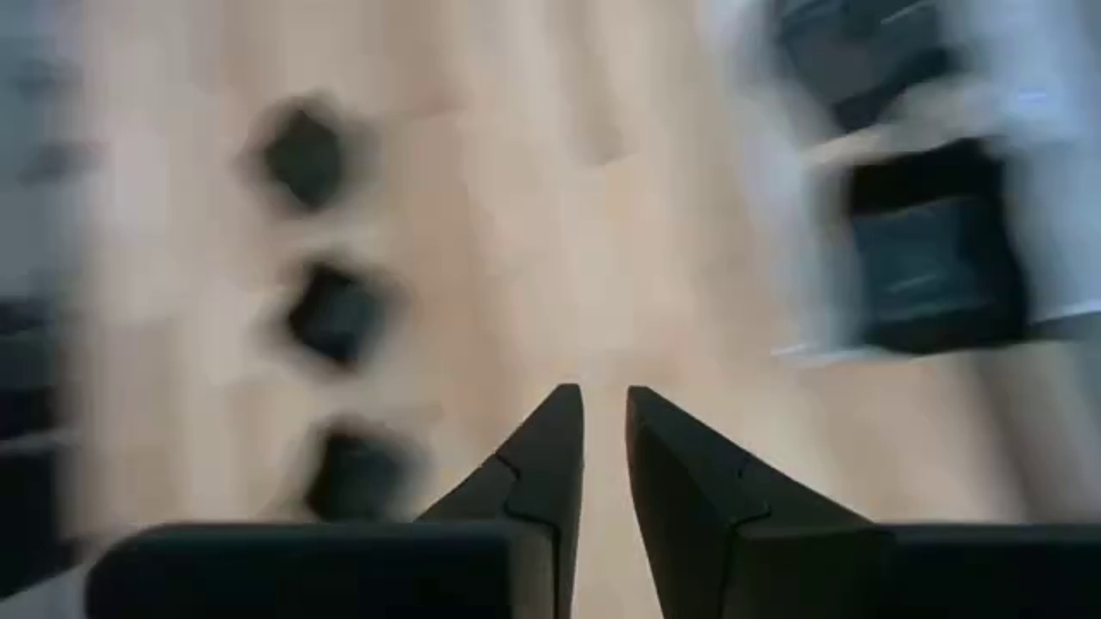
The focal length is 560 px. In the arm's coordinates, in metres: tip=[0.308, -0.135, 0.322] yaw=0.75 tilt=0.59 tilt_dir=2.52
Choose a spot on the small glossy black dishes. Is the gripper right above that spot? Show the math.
Small glossy black dishes: pixel (336, 317)
Spot straight below the gripper: (621, 426)
Gap right in the picture ≈ -0.229 m
Gap up in the picture ≈ 0.087 m
Picture right, in the arm's axes = (cos(yaw), sin(yaw)) = (cos(0.75), sin(0.75)) = (0.732, 0.682)
Picture up, in the arm's axes = (-sin(yaw), cos(yaw)) = (-0.682, 0.732)
Move = gap right × picture right + gap up × picture up = -0.229 × (0.732, 0.682) + 0.087 × (-0.682, 0.732) = (-0.227, -0.092) m
New position = tip + move = (0.308, -0.135) + (-0.227, -0.092) = (0.081, -0.227) m
Distance to move = √((-0.227)² + (-0.092)²) = 0.245 m
Lined up (within 0.02 m)? 0.245 ≥ 0.02, so no
